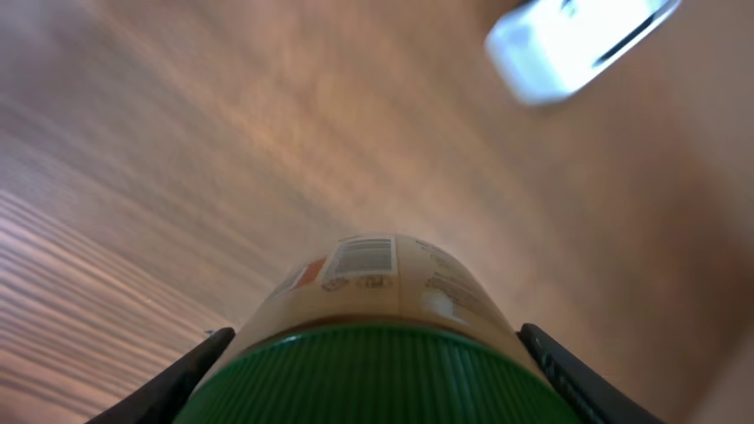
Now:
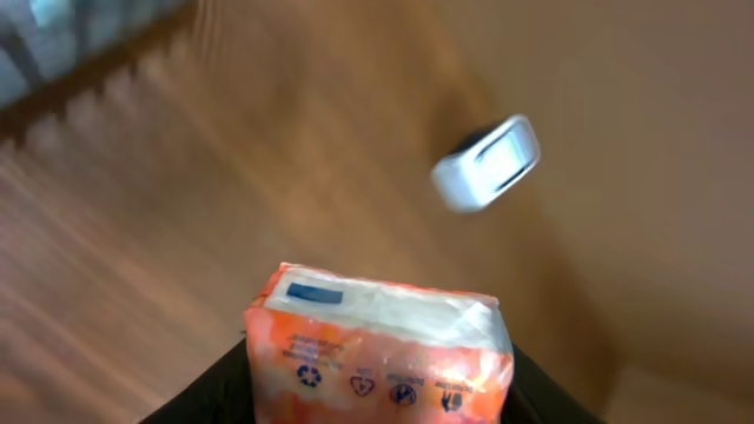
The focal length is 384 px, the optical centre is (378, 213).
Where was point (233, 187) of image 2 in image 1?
[147, 92]
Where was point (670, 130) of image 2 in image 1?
out of view
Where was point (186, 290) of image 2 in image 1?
[105, 252]
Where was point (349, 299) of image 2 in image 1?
moved
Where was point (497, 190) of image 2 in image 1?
[600, 62]
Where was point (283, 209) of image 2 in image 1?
[237, 120]
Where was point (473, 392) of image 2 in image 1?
moved
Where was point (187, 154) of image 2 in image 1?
[51, 42]
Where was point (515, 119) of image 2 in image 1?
out of view
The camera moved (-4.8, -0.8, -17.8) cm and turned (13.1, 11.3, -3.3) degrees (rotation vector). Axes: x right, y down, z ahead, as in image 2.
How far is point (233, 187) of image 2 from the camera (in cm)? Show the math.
Match in image 1: (147, 92)
Lens distortion: small
Corrected for the turn = (147, 92) rotated by (-13.1, -11.3, 3.3) degrees = (51, 157)
Shift in x = 51 - 233 = -182 px
Pixels from centre = 51 - 378 = -327 px
Depth = (focal length * move right - pixels from centre * move ahead) / shift = (384 * (-4.8) - (-327) * (-17.8)) / (-182) = (-1843.2 - 5820.6) / (-182) = -7663.8 / (-182) = 42.1 cm
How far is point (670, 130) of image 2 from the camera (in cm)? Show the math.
Match in image 1: out of view, so can't triangulate
Estimated depth ≈ 48.4 cm
